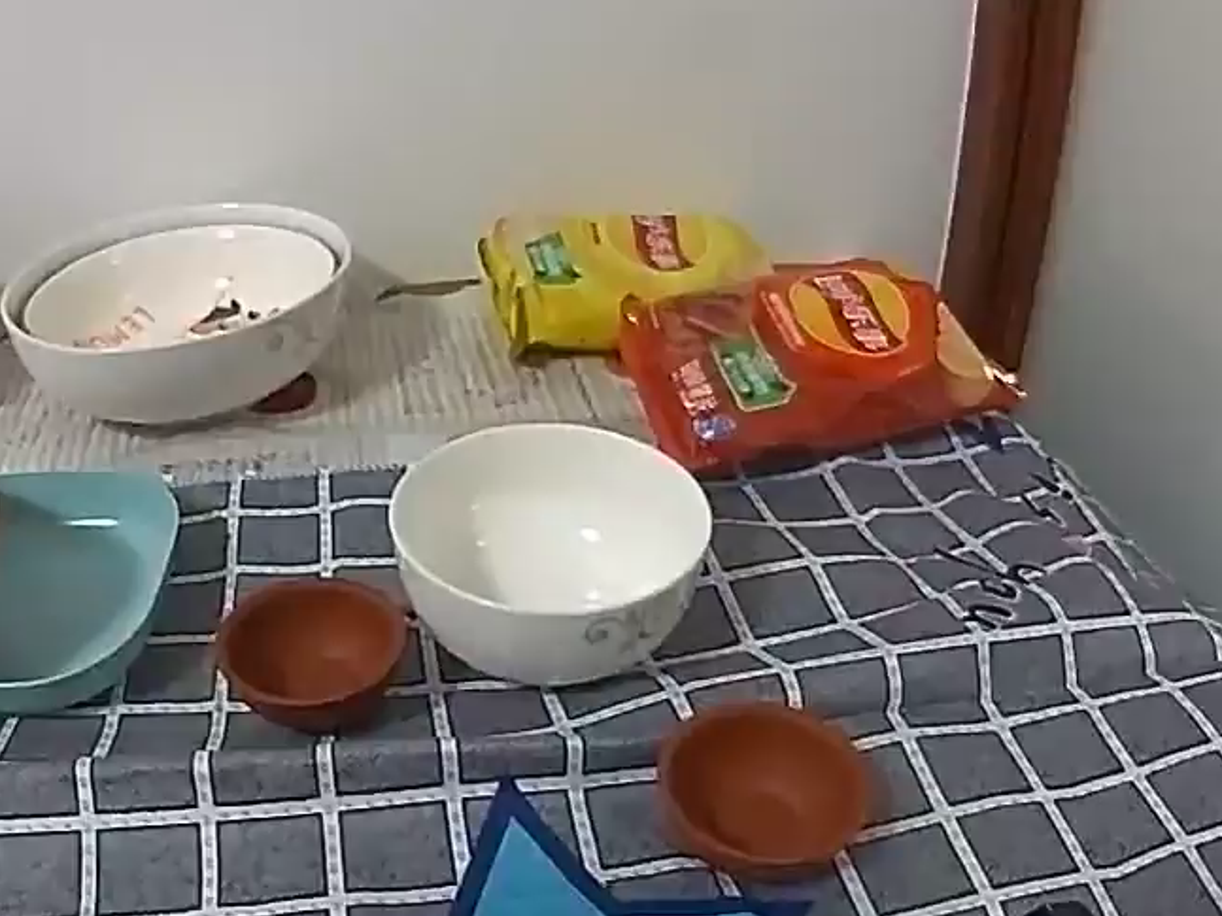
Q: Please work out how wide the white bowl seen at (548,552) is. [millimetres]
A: 119 millimetres
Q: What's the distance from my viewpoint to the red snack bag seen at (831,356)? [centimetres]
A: 55.5 centimetres
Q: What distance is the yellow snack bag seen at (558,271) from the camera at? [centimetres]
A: 63.5 centimetres
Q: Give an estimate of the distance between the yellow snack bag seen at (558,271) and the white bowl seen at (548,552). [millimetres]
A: 217 millimetres
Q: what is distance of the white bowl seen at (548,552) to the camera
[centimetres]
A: 48.8 centimetres
